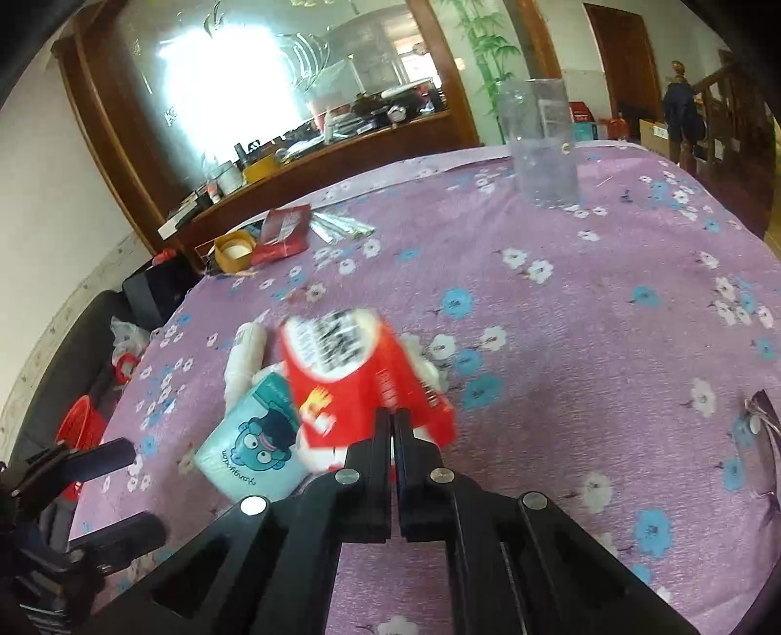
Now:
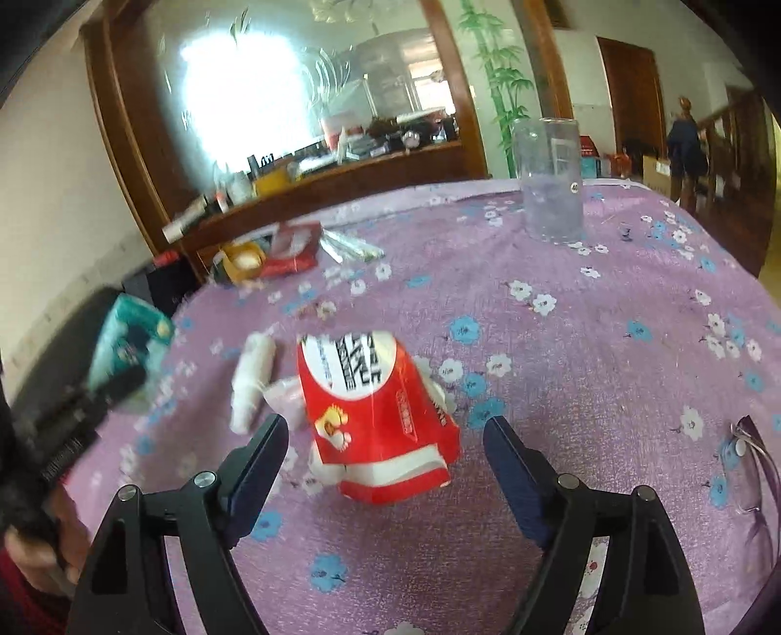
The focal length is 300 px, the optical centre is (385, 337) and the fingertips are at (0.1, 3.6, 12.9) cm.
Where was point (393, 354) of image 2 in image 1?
[375, 332]
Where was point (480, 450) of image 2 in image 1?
[474, 431]
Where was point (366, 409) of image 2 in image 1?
[346, 389]
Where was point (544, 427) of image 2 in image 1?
[543, 404]
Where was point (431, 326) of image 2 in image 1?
[421, 300]
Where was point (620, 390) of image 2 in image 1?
[625, 361]
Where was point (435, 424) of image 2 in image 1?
[423, 405]
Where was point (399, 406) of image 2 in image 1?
[381, 386]
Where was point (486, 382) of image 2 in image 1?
[481, 358]
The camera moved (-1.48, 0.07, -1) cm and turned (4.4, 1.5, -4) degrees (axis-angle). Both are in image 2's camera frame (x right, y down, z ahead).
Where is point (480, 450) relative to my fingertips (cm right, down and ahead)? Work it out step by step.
In image 1: (474, 431)
Lens distortion: too large to triangulate
Depth by eye ≈ 15.8 cm
Right of the camera ≈ 5.5 cm
Down from the camera ≈ 6.5 cm
Offset = (right, down, depth) - fingertips = (5.5, 6.5, 15.8) - (0.1, 3.6, 12.9) = (5.4, 2.9, 2.9) cm
If I closed now, would that point be between the fingertips? no
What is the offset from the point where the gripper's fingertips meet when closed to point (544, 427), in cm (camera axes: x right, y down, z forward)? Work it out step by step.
In image 1: (543, 404)
Lens distortion: too large to triangulate
Depth by eye ≈ 15.4 cm
Right of the camera ≈ 9.4 cm
Down from the camera ≈ 5.3 cm
Offset = (right, down, depth) - fingertips = (9.4, 5.3, 15.4) - (0.1, 3.6, 12.9) = (9.3, 1.7, 2.5) cm
If I closed now, would that point be between the fingertips? no
